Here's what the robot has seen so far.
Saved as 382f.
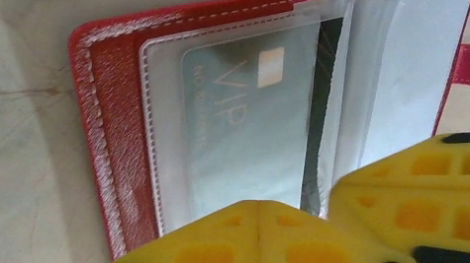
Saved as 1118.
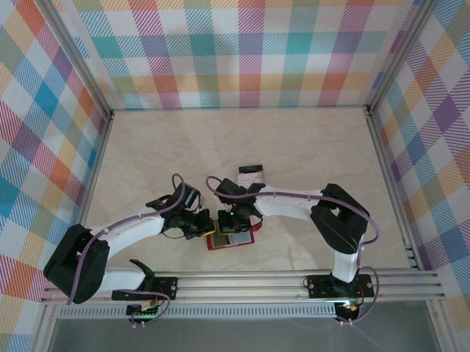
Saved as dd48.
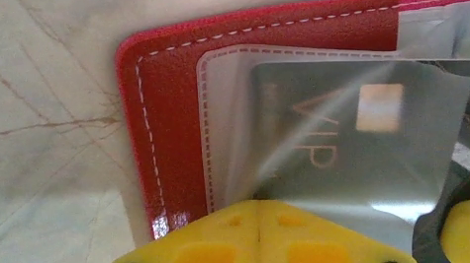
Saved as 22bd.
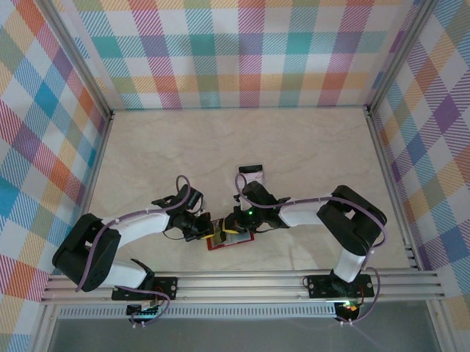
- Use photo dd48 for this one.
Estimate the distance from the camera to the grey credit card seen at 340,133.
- 0.083 m.
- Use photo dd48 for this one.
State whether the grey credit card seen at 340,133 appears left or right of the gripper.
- Right.
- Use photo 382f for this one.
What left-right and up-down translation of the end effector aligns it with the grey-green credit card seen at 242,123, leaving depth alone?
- Left: 0.005 m and up: 0.010 m.
